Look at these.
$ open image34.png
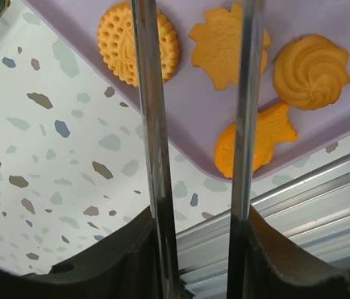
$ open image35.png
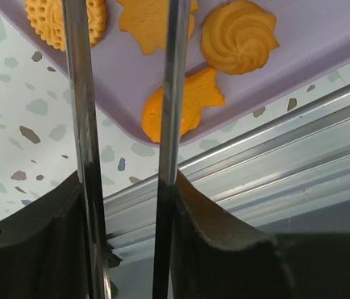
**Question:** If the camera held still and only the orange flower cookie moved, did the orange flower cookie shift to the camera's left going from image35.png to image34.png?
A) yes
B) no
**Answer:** B) no

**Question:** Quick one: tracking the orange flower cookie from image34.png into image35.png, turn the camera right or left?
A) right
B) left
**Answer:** B) left

